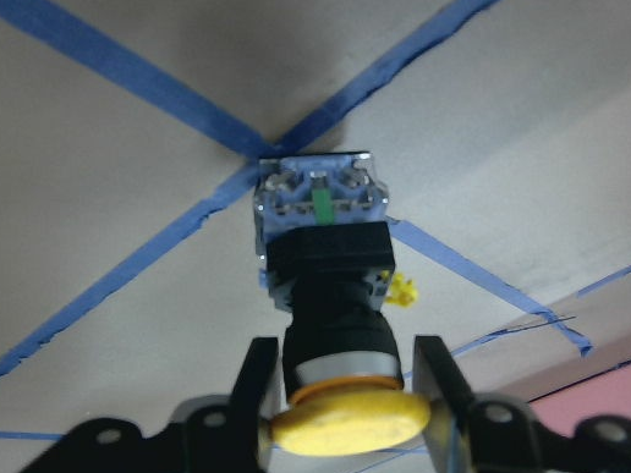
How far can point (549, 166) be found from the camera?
0.710 ft

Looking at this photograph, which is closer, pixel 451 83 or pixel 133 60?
pixel 133 60

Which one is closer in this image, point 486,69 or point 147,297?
point 486,69

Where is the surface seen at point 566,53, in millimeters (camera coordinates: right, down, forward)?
(74, -54, 168)

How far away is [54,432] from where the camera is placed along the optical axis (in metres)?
0.322

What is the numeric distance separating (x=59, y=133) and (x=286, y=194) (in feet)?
0.201

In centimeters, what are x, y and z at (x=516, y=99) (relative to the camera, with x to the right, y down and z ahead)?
(6.3, -4.3, 18.0)

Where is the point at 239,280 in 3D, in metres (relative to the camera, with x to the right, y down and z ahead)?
(-0.031, 0.018, 0.231)

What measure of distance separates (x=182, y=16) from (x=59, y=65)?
31 millimetres

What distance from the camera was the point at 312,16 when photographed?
0.136 metres

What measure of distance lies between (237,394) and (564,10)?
130 mm

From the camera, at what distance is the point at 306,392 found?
130 mm

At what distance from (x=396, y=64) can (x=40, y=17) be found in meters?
0.088

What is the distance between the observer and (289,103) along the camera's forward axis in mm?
158

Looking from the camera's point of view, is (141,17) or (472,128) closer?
(141,17)

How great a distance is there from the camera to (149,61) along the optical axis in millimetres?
136

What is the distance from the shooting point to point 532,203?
0.777 ft

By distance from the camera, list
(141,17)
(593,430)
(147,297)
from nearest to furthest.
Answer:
(593,430) → (141,17) → (147,297)

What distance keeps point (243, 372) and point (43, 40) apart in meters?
0.087

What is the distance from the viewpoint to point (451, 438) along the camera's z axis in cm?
11.7

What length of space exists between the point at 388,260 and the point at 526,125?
0.270ft

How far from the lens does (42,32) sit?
0.123m

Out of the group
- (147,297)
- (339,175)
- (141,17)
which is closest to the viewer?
(141,17)
